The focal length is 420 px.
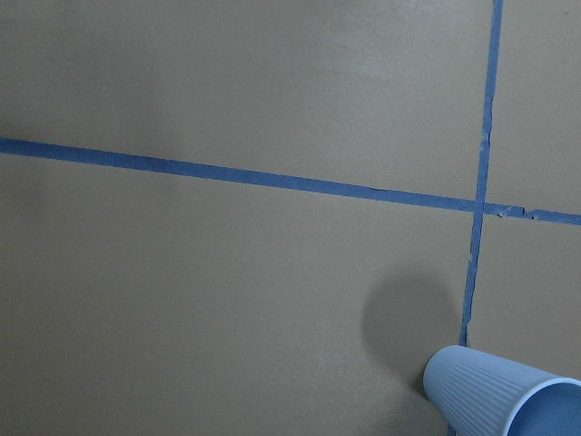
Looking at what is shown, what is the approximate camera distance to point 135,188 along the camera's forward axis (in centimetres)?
29.6

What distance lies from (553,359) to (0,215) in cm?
47.1

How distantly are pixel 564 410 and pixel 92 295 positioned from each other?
33.9 cm

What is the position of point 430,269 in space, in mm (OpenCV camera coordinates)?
(118, 41, 358)

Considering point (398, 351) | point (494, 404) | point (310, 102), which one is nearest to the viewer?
point (494, 404)

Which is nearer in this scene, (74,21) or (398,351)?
(74,21)

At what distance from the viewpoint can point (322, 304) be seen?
1.096 feet

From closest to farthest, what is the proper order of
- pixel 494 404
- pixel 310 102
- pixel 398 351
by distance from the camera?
pixel 494 404 < pixel 310 102 < pixel 398 351

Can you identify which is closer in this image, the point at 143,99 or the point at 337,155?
the point at 143,99

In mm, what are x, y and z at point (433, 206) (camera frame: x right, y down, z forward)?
(120, -12, 356)

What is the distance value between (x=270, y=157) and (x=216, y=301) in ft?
0.377

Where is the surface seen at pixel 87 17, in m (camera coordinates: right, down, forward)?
(-0.138, -0.138, 0.286)

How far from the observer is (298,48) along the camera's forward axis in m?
0.323

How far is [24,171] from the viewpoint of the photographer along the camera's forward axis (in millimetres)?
279

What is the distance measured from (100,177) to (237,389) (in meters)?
0.183

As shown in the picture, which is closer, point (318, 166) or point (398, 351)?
point (318, 166)

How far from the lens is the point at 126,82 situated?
293mm

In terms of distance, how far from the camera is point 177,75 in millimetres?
301

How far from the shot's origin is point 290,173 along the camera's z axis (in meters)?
0.324

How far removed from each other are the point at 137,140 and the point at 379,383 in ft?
0.880

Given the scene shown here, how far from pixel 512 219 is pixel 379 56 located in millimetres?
186

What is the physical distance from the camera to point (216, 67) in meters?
0.308

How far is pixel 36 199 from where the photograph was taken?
0.281m
